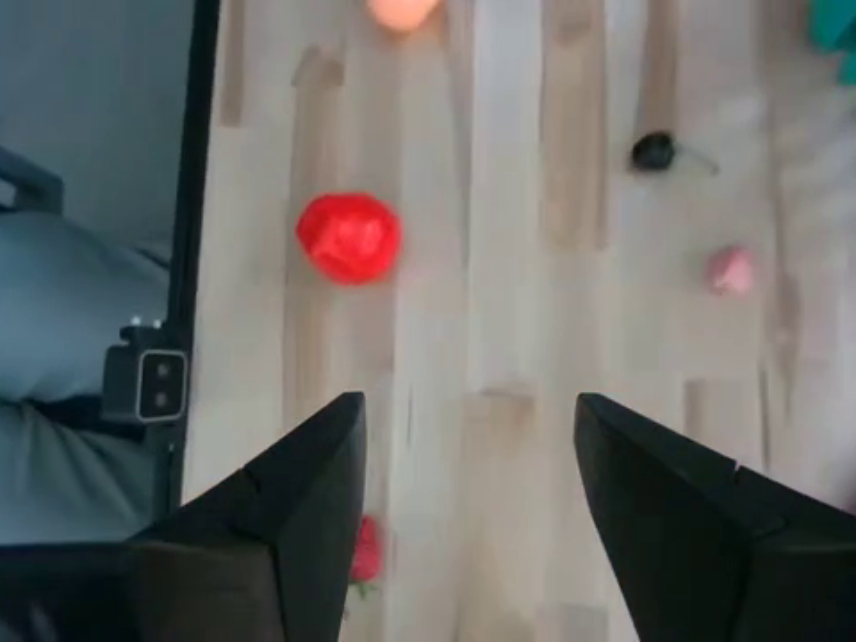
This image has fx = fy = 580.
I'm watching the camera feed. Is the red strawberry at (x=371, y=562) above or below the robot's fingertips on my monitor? below
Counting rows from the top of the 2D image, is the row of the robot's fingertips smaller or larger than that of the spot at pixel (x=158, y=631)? smaller
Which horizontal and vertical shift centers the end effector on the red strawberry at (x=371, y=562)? 49 millimetres to the left and 210 millimetres down
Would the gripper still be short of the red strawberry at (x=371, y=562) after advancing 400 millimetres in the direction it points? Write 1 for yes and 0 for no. 0
